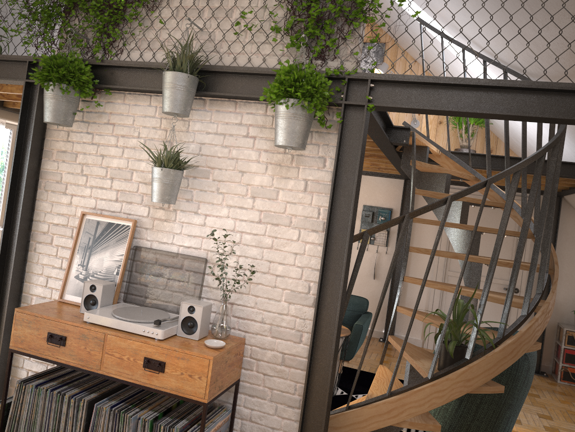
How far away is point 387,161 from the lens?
5739 millimetres

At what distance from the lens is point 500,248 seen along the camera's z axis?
9.54 feet

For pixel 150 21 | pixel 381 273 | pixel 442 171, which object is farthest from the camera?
pixel 381 273

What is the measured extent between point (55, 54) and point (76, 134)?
0.52 m

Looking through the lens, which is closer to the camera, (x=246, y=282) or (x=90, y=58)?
(x=246, y=282)

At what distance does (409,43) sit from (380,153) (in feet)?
8.75

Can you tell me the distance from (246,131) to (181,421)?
1.64 m

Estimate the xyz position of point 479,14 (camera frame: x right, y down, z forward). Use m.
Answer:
(1.57, -1.47, 4.06)

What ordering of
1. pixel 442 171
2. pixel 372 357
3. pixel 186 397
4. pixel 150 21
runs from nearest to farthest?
pixel 186 397 → pixel 150 21 → pixel 442 171 → pixel 372 357

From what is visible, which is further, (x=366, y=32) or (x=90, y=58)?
(x=366, y=32)

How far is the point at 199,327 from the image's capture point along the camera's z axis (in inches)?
107

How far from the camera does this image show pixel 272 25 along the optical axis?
112 inches

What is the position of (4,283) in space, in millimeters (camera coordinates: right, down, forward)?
(-1938, 605, 3410)

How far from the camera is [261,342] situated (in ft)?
9.45

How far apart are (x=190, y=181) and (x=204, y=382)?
1.20 meters

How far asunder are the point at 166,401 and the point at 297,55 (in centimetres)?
213

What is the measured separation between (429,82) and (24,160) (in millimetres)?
2697

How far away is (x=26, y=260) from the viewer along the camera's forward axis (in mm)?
3429

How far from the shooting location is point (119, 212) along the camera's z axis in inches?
127

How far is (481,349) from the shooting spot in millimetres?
2898

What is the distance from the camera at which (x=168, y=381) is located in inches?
99.8

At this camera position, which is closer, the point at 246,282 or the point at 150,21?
the point at 246,282

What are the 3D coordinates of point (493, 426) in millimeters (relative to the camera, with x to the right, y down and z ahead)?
(1573, 1764, 3802)
